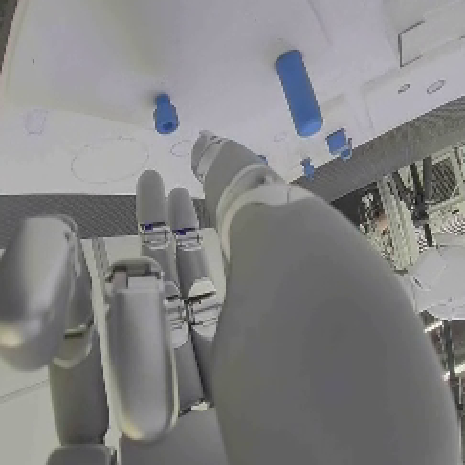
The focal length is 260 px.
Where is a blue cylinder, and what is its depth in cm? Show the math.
Location: (289, 67)
Endpoints: (286, 52), (312, 134)
Size in pixels = sqrt((312 - 286)**2 + (134 - 52)**2) = 86 px
Physical size ~ 4.1 cm
Depth = focal length * physical size / size in pixels = 260 * 4.1 / 86 = 12.4 cm
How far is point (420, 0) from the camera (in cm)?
9.8
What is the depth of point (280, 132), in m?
0.233
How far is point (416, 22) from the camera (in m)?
0.109
